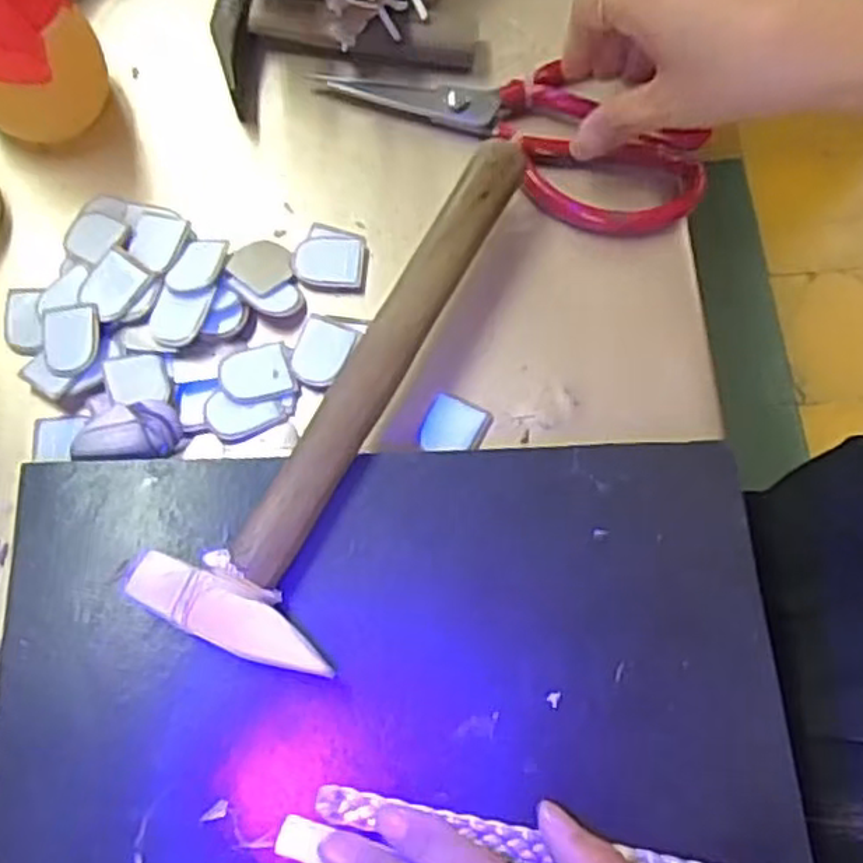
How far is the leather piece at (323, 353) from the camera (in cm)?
39.1
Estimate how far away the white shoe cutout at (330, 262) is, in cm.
40.5
